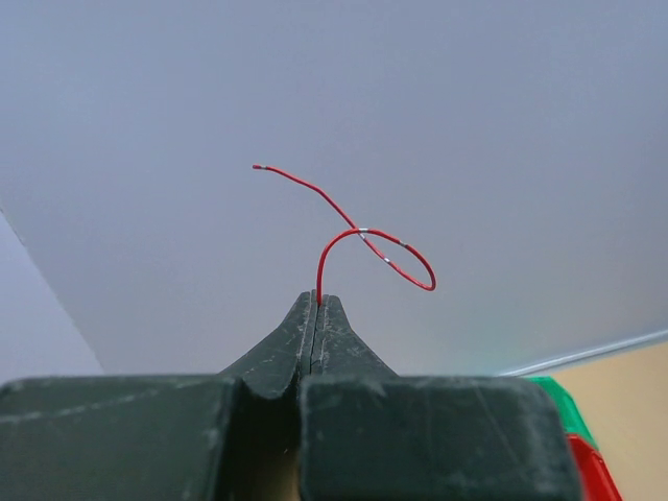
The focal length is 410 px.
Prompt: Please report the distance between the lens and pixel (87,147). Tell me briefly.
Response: The camera sees pixel (87,147) at a depth of 52.9cm.

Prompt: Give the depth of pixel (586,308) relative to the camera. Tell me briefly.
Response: From where the picture was taken, pixel (586,308) is about 82.6cm away.

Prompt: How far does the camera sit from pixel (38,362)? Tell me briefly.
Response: Pixel (38,362) has a depth from the camera of 53.5cm.

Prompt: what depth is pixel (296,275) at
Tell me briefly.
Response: The camera sees pixel (296,275) at a depth of 67.4cm.

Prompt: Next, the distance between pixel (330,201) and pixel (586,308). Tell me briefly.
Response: A string stretched from pixel (330,201) to pixel (586,308) would measure 59.2cm.

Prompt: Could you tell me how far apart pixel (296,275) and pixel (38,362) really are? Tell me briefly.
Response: The distance separating pixel (296,275) and pixel (38,362) is roughly 37.5cm.

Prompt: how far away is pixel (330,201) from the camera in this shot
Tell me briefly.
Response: Pixel (330,201) sits 60.8cm from the camera.

